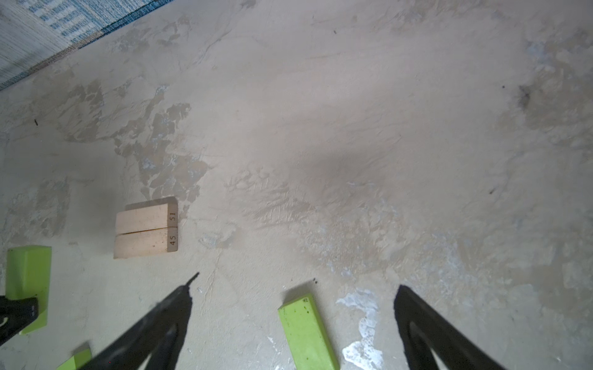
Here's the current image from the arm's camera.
Could you estimate how far the tan plank @ column 153, row 217 is from the fingertips of the gripper (centimetres)? Format: JSON Answer: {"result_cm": 20.8}
how far to strafe and how far to raise or lower to aim at the long green block @ column 85, row 355
Answer in centimetres. Format: JSON Use signs: + is right and down. Answer: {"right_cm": -23.0, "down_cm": 17.9}
